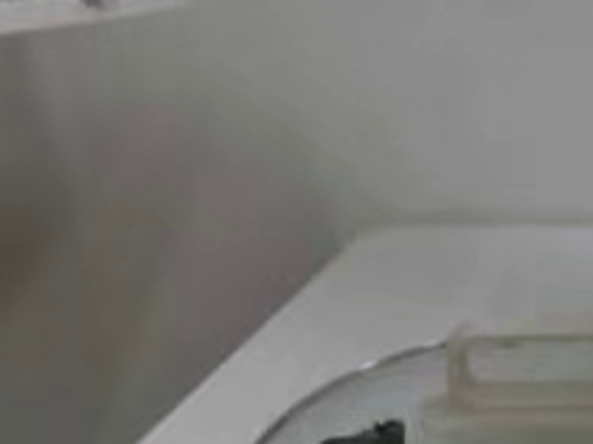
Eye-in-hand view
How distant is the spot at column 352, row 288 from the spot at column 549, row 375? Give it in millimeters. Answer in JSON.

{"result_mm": 222}

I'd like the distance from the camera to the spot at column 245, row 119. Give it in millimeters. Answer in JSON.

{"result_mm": 814}

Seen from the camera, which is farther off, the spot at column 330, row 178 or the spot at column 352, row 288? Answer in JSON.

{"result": "spot at column 330, row 178"}

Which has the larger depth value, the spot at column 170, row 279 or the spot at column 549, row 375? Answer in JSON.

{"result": "spot at column 170, row 279"}

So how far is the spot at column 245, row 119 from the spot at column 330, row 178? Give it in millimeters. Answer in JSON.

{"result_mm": 86}

